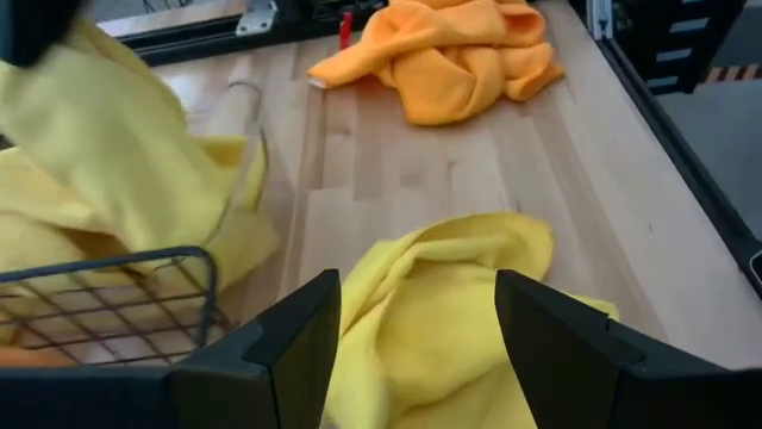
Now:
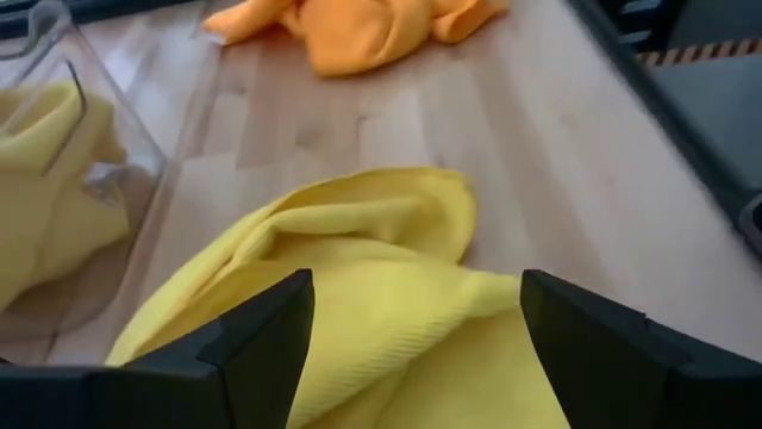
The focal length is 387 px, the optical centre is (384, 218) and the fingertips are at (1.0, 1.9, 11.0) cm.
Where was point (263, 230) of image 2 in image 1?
[408, 258]
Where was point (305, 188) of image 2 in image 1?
[432, 226]
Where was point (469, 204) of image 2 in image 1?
[548, 243]
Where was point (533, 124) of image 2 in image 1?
[589, 178]
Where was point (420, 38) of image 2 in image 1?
[495, 97]
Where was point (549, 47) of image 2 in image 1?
[599, 109]
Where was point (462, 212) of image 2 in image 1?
[542, 249]
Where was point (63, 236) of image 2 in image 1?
[250, 252]
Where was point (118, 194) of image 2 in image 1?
[270, 219]
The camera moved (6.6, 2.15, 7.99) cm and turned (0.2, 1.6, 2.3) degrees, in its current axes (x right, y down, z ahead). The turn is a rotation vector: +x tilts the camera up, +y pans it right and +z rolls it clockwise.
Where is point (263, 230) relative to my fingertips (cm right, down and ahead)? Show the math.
Same point in image 1: (408, 258)
Lens distortion: small
With the camera's turn undone = (408, 258) rotated by (-0.2, -1.6, -2.3) degrees = (399, 259)
Parallax in x = 399 - 263 = 136 px
Pixels from centre = 399 - 384 = 15 px
Depth = (focal length * move right - pixels from centre * move ahead) / parallax = (387 * 6.6 - 15 * 7.99) / 136 = (2554.2 - 119.85) / 136 = 2434.35 / 136 = 17.9 cm
Right of the camera = (x - centre x) * depth / focal length = (263 - 384) * 17.9 / 387 = -5.6 cm
Down from the camera = (y - centre y) * depth / focal length = (230 - 218) * 17.9 / 387 = 0.6 cm
From the fingertips = (right, down, depth) - fingertips = (-5.6, 0.6, 17.9) - (1.0, 1.9, 11.0) = (-6.6, -1.3, 6.9) cm
Is that point where the fingertips would close? no
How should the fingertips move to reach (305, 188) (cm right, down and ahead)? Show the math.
Same point in image 1: (432, 226)
Lens distortion: small
With the camera's turn undone = (432, 226) rotated by (-0.2, -1.6, -2.3) degrees = (421, 226)
Parallax in x = 421 - 305 = 116 px
Pixels from centre = 421 - 384 = 37 px
Depth = (focal length * move right - pixels from centre * move ahead) / parallax = (387 * 6.6 - 37 * 7.99) / 116 = (2554.2 - 295.63) / 116 = 2258.57 / 116 = 19.5 cm
Right of the camera = (x - centre x) * depth / focal length = (305 - 384) * 19.5 / 387 = -4.0 cm
Down from the camera = (y - centre y) * depth / focal length = (188 - 218) * 19.5 / 387 = -1.5 cm
From the fingertips = (right, down, depth) - fingertips = (-4.0, -1.5, 19.5) - (1.0, 1.9, 11.0) = (-5.0, -3.4, 8.5) cm
Is that point where the fingertips would close? no
